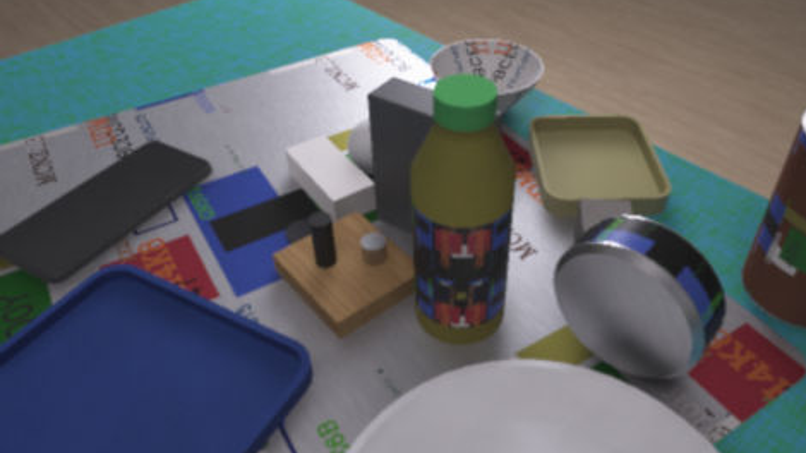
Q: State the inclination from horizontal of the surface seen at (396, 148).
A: 90 deg
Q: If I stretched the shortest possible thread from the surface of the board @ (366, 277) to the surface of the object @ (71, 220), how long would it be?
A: 109 millimeters
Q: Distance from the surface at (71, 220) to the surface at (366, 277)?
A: 216 millimeters
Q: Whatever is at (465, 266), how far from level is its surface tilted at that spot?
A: 90 deg
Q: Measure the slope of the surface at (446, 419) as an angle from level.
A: 24 deg
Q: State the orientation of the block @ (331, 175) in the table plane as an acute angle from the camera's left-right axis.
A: 57 deg
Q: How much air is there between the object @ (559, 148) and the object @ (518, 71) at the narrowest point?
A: 19 millimeters
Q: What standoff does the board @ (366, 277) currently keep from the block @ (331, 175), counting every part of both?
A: 9 millimeters
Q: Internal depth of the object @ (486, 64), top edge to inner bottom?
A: 39 millimeters
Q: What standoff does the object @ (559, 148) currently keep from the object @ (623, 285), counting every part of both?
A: 78 millimeters
